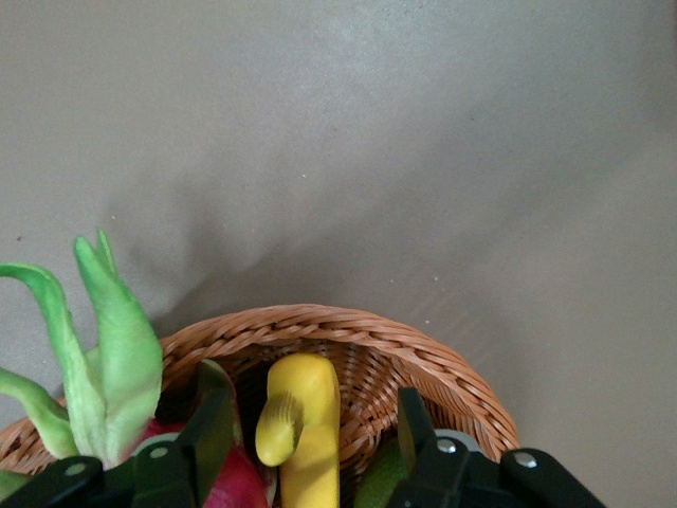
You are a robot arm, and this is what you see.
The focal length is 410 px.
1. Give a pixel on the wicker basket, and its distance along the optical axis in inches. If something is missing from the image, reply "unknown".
(x=350, y=323), 7.5 in
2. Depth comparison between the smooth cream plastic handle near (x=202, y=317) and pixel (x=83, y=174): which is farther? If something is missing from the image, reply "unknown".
unknown
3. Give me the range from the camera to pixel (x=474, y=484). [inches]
4.0 in
